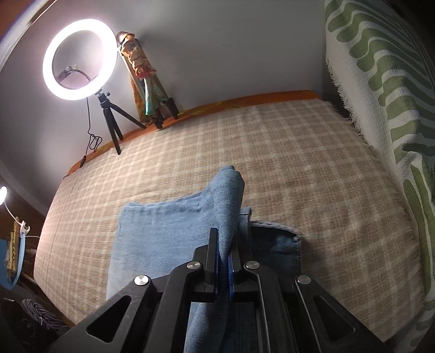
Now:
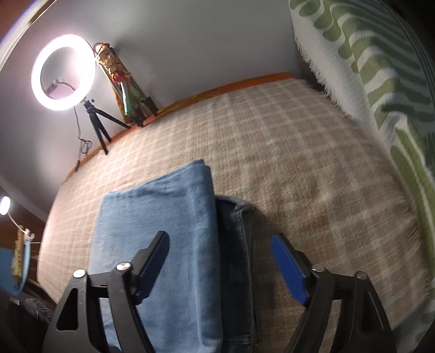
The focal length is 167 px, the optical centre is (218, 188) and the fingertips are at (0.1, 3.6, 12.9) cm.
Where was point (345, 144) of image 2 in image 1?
[370, 176]
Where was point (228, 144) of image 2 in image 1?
[266, 164]
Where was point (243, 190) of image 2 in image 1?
[286, 216]
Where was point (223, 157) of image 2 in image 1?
[262, 178]
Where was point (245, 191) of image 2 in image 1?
[288, 216]
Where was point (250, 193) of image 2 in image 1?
[293, 219]
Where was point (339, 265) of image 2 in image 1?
[362, 283]
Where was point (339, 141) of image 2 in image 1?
[365, 173]
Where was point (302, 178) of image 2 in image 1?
[337, 207]
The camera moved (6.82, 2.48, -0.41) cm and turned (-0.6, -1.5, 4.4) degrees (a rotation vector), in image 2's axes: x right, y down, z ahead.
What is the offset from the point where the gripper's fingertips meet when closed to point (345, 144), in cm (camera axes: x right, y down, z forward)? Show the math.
In image 1: (370, 176)
Lens distortion: too large to triangulate
Depth by eye ≈ 19.4 cm
Right of the camera ≈ 19.3 cm
Down from the camera ≈ -6.6 cm
From the fingertips = (right, down, depth) - fingertips = (19.3, -6.6, 19.4) - (0.1, 3.6, 12.9) = (19.2, -10.2, 6.5) cm
Between the fingers? no
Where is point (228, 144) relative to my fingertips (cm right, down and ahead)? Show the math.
In image 1: (266, 164)
Lens distortion: small
Without the rotation = (266, 164) rotated by (0.6, 1.5, -4.4) degrees = (269, 158)
Shift in x = 269 - 228 = 41 px
Pixels from centre = 269 - 218 = 51 px
Depth = (focal length × move right - pixels from centre × move ahead) / shift = (167 × 6.82 - 51 × (-0.41)) / 41 = (1138.94 - (-20.91)) / 41 = 1159.85 / 41 = 28.3 cm
Right of the camera ≈ 1.7 cm
Down from the camera ≈ -7.7 cm
From the fingertips = (right, down, depth) - fingertips = (1.7, -7.7, 28.3) - (0.1, 3.6, 12.9) = (1.6, -11.3, 15.4) cm
Between the fingers? no
